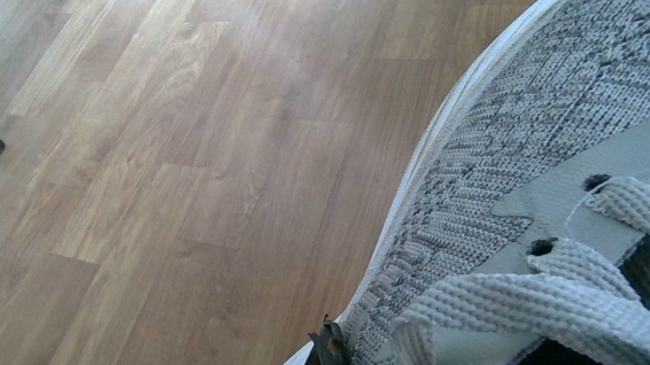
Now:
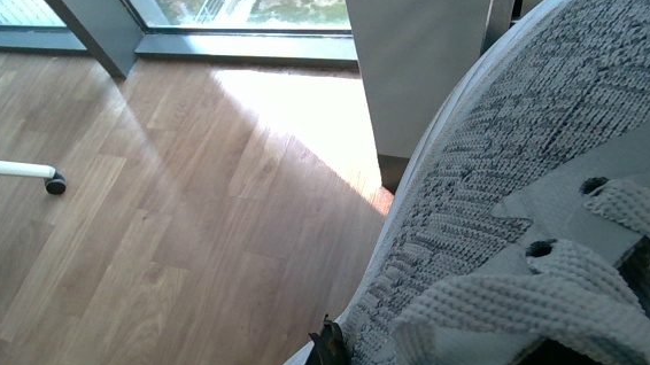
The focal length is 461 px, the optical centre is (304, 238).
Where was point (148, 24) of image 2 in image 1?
hidden
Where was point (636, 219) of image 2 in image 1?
on the gripper
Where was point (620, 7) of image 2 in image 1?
on the gripper
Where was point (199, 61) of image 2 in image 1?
hidden
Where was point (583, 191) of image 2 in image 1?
on the gripper
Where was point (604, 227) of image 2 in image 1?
on the gripper
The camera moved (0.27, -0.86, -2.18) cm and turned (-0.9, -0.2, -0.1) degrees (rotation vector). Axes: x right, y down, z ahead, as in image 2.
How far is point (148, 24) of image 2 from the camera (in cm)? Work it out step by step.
In image 1: hidden, so can't triangulate
Depth by eye ≈ 127.0 cm
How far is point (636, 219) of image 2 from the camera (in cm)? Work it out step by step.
In image 1: it moves with the camera, so can't triangulate
Depth by eye ≈ 6.3 cm
